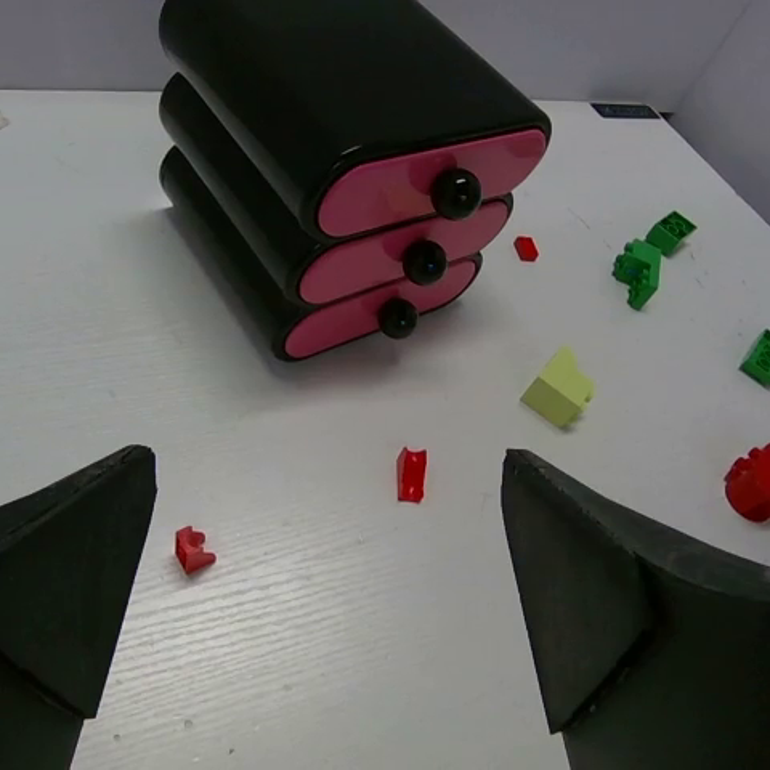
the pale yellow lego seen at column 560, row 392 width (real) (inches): 1.6
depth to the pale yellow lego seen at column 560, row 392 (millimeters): 472
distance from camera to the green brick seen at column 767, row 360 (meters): 0.586
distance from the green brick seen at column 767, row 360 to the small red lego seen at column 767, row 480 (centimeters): 17.1
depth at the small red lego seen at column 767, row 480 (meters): 0.469
